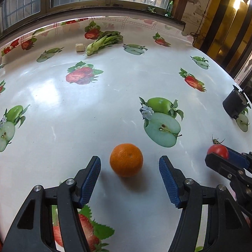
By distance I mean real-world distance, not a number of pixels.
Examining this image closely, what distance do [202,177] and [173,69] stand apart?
264mm

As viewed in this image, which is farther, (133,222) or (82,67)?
(82,67)

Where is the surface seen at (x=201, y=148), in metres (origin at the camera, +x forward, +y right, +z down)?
(0.158, 0.117, 0.035)

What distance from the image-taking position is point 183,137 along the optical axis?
0.165 metres

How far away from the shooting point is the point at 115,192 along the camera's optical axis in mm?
116

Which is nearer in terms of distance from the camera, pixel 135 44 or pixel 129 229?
pixel 129 229

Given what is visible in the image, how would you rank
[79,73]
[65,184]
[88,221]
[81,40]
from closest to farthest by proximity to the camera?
[65,184]
[88,221]
[79,73]
[81,40]

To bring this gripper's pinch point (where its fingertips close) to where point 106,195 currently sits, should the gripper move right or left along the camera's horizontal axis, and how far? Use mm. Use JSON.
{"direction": "left", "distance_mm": 26}

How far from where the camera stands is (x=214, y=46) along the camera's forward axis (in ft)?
2.485

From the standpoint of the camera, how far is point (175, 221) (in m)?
0.101

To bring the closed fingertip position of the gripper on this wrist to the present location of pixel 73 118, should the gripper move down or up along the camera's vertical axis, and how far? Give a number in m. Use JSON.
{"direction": "up", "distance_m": 0.046}

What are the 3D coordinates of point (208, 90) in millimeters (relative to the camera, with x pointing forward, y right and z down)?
(250, 214, -93)

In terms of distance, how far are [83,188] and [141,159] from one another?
0.218 ft

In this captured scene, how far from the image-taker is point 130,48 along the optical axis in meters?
0.304

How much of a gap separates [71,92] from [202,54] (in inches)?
20.80

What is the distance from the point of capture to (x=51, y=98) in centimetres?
17.1

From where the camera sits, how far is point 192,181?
7.1 centimetres

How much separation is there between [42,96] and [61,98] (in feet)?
0.142

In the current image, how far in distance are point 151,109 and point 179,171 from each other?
0.379 ft

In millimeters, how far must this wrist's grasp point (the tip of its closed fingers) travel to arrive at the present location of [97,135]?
50

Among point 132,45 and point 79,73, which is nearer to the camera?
point 79,73

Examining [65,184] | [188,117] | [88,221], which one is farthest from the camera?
[188,117]

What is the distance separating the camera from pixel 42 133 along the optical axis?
13.8cm

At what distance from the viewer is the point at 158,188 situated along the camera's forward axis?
12.3 centimetres

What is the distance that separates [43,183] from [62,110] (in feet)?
0.356

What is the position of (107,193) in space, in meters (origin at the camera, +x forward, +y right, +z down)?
(0.114, -0.020, 0.074)

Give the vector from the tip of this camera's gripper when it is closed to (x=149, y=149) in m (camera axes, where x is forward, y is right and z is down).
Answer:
(0.018, 0.026, -0.006)
